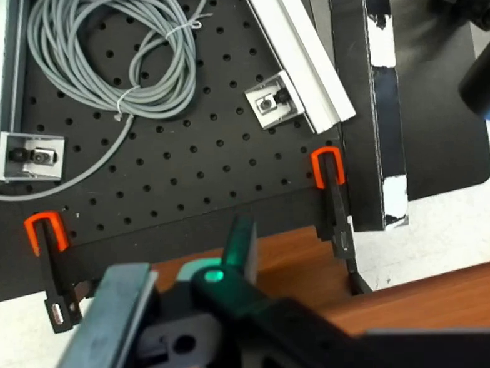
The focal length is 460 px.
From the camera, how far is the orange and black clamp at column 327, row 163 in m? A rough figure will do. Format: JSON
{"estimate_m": 0.44}
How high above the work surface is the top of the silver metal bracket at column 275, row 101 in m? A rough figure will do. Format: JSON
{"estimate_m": 0.03}
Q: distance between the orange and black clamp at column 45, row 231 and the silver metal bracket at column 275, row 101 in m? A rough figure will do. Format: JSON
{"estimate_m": 0.25}
